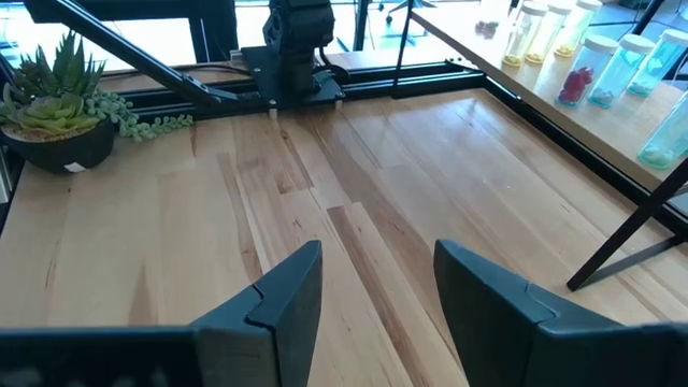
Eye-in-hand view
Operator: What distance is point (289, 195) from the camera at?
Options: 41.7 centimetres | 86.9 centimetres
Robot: 41.7 centimetres
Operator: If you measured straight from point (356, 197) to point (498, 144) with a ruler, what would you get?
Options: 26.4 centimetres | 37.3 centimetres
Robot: 26.4 centimetres
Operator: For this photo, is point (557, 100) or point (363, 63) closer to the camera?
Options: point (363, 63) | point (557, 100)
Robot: point (557, 100)
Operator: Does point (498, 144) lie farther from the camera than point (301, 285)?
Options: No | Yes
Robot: Yes
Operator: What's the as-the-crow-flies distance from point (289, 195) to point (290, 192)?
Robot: 0.4 centimetres
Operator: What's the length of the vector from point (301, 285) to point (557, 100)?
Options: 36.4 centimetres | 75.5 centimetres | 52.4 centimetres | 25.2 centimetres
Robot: 36.4 centimetres
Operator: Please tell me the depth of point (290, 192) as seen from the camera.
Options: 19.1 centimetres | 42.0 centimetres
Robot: 42.0 centimetres
